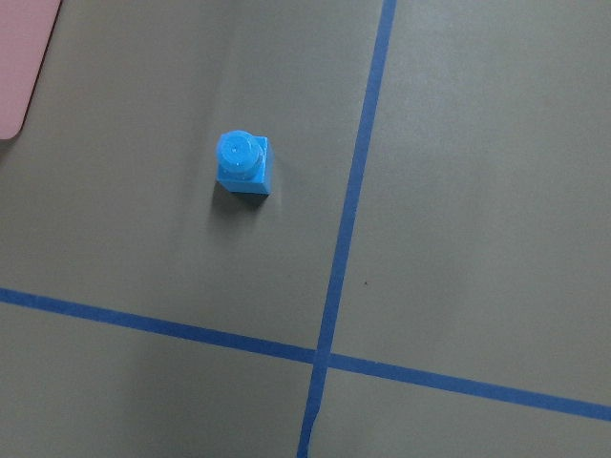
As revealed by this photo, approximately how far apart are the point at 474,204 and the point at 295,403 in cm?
18.8

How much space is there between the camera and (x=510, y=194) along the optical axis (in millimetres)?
317

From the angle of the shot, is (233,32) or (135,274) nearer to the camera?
(135,274)

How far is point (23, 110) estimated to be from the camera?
1.071ft

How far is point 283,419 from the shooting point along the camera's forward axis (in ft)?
0.99

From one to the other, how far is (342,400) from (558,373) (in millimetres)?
149

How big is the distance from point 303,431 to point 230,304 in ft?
0.33

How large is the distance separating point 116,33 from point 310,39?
149 millimetres

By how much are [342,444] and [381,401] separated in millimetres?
39

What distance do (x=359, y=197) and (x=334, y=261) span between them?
0.163 feet

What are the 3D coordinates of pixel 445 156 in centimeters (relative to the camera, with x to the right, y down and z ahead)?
(10.1, -5.1, 32.1)

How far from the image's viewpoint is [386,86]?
1.079 feet

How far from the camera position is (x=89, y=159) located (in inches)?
12.88

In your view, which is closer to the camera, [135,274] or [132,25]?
[135,274]

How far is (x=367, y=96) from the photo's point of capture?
0.33 m

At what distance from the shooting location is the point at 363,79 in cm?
33.0

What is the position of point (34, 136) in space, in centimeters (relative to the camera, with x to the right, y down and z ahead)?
(-20.4, -6.8, 33.0)

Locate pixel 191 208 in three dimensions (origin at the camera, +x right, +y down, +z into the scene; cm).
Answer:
(-8.4, -1.4, 32.1)

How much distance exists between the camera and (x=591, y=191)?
31.6cm

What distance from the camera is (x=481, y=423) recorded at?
29.9 centimetres
